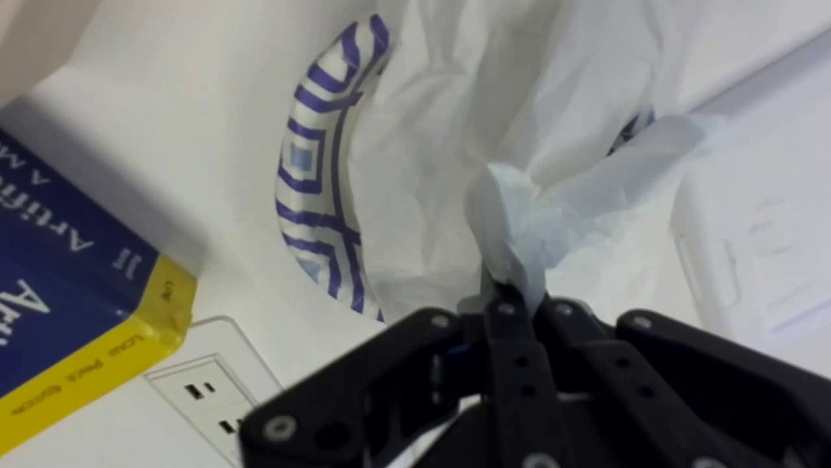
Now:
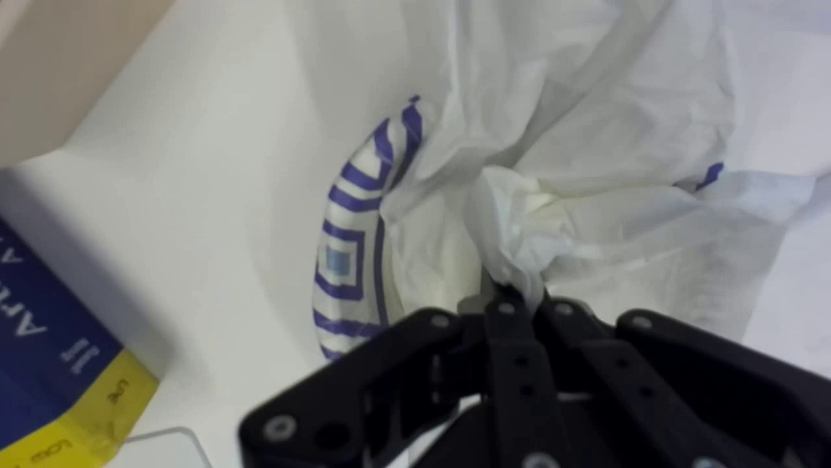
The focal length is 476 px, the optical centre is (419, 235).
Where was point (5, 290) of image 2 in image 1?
[47, 211]
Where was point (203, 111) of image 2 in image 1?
[207, 16]
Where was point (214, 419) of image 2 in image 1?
[251, 307]
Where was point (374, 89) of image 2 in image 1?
out of view
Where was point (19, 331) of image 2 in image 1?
[73, 247]
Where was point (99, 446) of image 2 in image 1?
[167, 338]
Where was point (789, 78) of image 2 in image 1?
out of view
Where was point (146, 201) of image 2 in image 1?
[161, 114]
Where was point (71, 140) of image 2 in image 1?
[74, 56]
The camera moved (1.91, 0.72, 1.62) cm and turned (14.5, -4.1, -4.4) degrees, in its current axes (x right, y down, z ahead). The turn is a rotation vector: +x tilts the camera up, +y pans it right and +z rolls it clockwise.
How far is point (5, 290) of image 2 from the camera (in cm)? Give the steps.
Same point in image 1: (47, 211)
Lens distortion: small
Without the rotation = (47, 211) rotated by (-14.5, 4.1, 4.4) degrees = (93, 304)
Parallax in x = 93 - 5 = 88 px
Pixels from centre = 93 - 419 = -326 px
Depth = (focal length × move right - pixels from centre × move ahead) / parallax = (476 × 1.91 - (-326) × 1.62) / 88 = (909.16 - (-528.12)) / 88 = 1437.28 / 88 = 16.3 cm
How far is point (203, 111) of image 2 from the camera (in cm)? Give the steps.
Same point in image 1: (207, 16)
Lens distortion: small
Without the rotation = (207, 16) rotated by (-14.5, 4.1, 4.4) degrees = (273, 141)
Parallax in x = 273 - 203 = 70 px
Pixels from centre = 273 - 419 = -146 px
Depth = (focal length × move right - pixels from centre × move ahead) / parallax = (476 × 1.91 - (-146) × 1.62) / 70 = (909.16 - (-236.52)) / 70 = 1145.68 / 70 = 16.4 cm
